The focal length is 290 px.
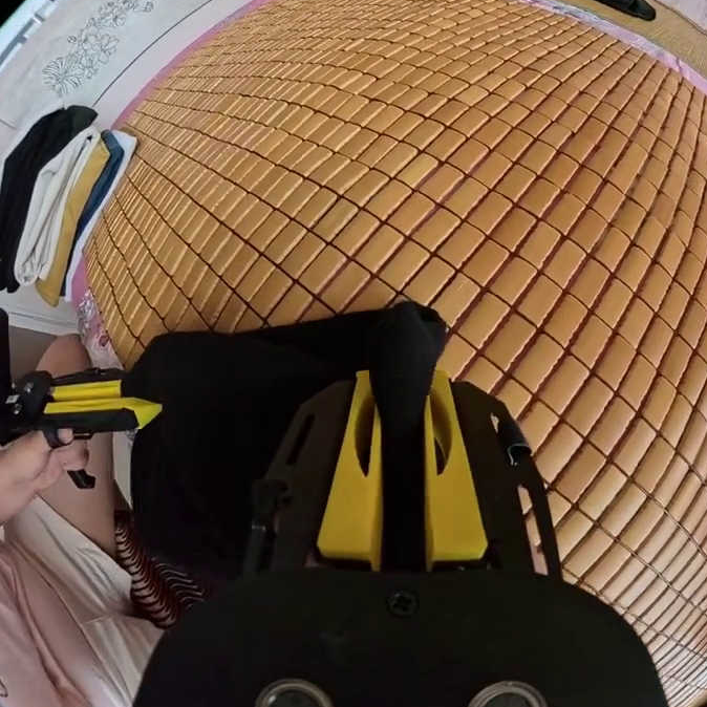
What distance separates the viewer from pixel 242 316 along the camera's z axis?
0.23 metres

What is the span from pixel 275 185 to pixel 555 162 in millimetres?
243

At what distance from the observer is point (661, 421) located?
12.3 centimetres

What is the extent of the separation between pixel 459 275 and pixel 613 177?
0.17m

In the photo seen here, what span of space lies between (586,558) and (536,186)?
0.911 feet

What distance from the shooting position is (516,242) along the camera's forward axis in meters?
0.18

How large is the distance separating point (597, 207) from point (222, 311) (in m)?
0.31

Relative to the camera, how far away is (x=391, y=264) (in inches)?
7.83

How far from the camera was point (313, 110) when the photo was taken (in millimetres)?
255

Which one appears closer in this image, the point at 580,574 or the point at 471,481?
the point at 471,481

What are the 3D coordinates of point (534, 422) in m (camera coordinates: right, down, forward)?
(0.111, 0.042, 0.156)

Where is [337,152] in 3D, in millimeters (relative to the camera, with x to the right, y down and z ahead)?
(-20, -180, 233)

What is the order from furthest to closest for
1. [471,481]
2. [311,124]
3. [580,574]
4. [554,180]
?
[311,124] > [554,180] > [580,574] > [471,481]

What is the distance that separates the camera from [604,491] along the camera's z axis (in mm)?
131

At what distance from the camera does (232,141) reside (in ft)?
0.93

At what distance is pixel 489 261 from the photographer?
180mm

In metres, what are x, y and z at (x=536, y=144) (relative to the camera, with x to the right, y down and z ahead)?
(0.145, -0.181, 0.180)

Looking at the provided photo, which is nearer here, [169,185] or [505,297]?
[505,297]

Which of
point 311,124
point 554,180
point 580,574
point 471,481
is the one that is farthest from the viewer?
point 311,124

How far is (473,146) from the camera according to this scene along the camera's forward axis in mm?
196

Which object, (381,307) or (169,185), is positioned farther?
(169,185)

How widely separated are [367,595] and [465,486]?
0.04 m

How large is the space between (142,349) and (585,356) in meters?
0.39
